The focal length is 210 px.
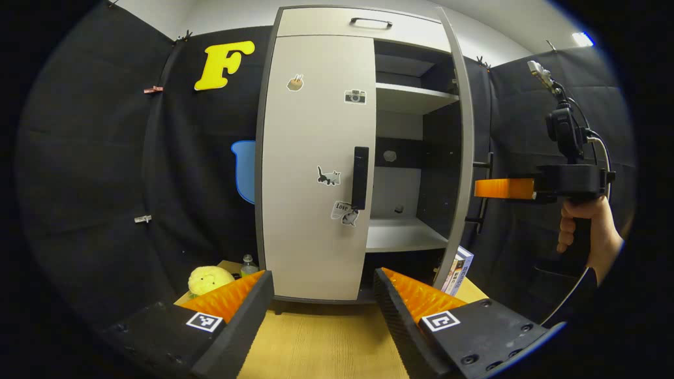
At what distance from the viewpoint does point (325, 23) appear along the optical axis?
0.382 meters

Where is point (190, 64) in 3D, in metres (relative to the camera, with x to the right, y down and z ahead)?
(-0.732, -0.703, 0.671)

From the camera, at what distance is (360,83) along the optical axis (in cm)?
41.3

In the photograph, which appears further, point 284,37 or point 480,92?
point 480,92

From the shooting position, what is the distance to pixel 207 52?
0.677m

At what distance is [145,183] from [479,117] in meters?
1.593

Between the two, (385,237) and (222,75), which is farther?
(222,75)

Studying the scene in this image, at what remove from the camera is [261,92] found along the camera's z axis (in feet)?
1.335

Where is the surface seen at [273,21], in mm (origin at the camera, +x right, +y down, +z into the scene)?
(-318, -1005, 715)

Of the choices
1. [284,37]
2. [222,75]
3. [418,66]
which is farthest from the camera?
[222,75]

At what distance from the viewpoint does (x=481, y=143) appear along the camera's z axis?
2.498ft

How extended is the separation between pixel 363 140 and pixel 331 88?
152 millimetres

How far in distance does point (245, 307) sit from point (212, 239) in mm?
950

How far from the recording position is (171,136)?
0.717 m

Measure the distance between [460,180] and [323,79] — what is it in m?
0.422

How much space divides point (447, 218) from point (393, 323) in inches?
21.51

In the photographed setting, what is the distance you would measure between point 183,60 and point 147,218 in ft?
3.064

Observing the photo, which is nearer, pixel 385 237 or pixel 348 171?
pixel 348 171

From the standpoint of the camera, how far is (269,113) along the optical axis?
0.419 meters

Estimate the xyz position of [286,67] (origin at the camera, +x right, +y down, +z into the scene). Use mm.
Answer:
(-113, -323, 400)

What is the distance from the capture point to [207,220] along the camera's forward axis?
2.705ft

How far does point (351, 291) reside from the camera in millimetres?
521

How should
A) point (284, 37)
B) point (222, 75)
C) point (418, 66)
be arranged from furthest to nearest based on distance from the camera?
point (222, 75), point (418, 66), point (284, 37)
